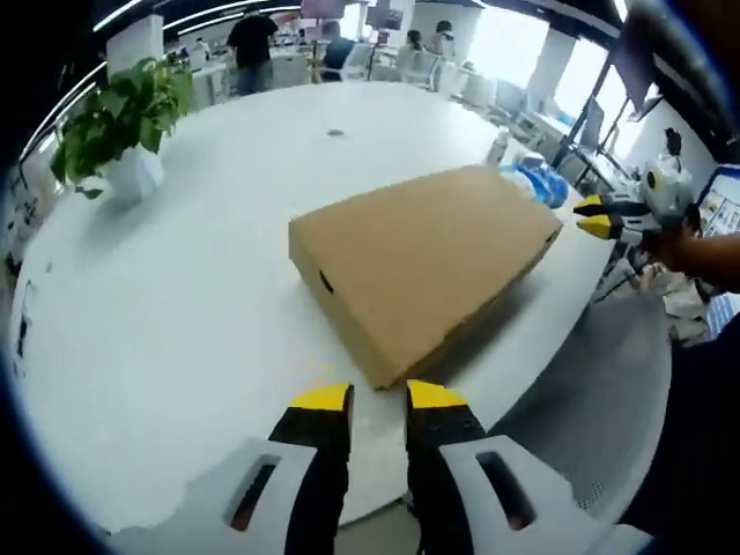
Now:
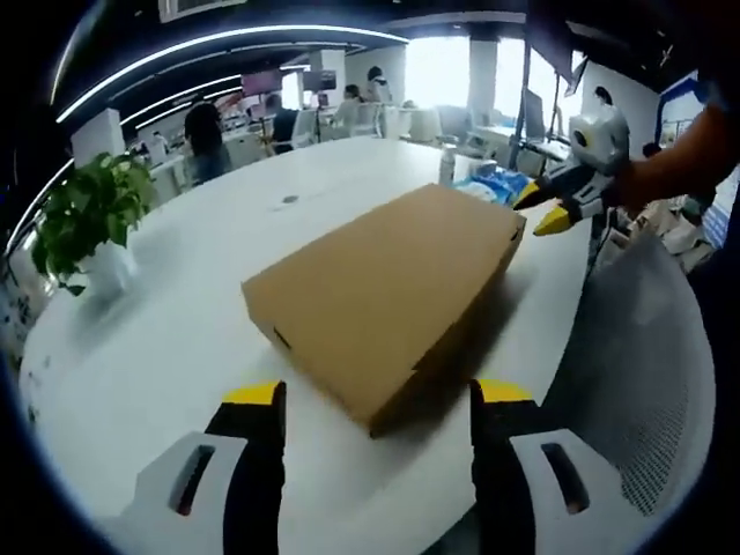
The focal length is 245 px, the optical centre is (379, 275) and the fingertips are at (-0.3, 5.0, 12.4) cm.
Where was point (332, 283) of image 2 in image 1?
[380, 245]
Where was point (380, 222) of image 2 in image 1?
[430, 193]
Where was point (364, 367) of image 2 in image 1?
[397, 333]
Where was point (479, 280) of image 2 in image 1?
[507, 274]
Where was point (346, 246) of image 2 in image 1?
[396, 210]
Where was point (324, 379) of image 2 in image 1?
[366, 332]
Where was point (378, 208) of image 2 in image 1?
[429, 177]
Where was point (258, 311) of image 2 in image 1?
[304, 251]
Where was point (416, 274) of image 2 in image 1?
[454, 258]
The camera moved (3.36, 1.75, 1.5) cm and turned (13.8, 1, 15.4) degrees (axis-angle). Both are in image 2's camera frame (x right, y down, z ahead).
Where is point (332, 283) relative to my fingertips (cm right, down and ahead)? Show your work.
In image 1: (380, 245)
Lens distortion: small
Corrected for the turn = (380, 245) rotated by (-13.8, -1, -15.4) degrees = (376, 305)
Shift in x = 376 - 332 = 44 px
Pixels from centre = 376 - 379 = -3 px
Depth = (focal length * move right - pixels from centre * move ahead) / shift = (245 * 3.36 - (-3) * 1.5) / 44 = (823.2 - (-4.5)) / 44 = 827.7 / 44 = 18.8 cm
Right of the camera = (x - centre x) * depth / focal length = (332 - 379) * 18.8 / 245 = -3.6 cm
Down from the camera = (y - centre y) * depth / focal length = (283 - 275) * 18.8 / 245 = 0.6 cm
Offset = (right, down, depth) - fingertips = (-3.6, 0.6, 18.8) - (-0.3, 5.0, 12.4) = (-3.3, -4.4, 6.4) cm
Would closing now pinch that exact spot? no
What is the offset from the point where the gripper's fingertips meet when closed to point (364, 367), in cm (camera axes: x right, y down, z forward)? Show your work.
In image 1: (397, 333)
Lens distortion: small
Corrected for the turn = (397, 333) rotated by (-13.8, -1, -15.4) degrees = (419, 392)
Shift in x = 419 - 364 = 55 px
Pixels from centre = 419 - 379 = 40 px
Depth = (focal length * move right - pixels from centre * move ahead) / shift = (245 * 3.36 - 40 * 1.5) / 55 = (823.2 - 60) / 55 = 763.2 / 55 = 13.9 cm
Right of the camera ≈ -0.9 cm
Down from the camera ≈ 5.5 cm
Offset = (right, down, depth) - fingertips = (-0.9, 5.5, 13.9) - (-0.3, 5.0, 12.4) = (-0.6, 0.5, 1.5) cm
Would closing now pinch that exact spot? maybe
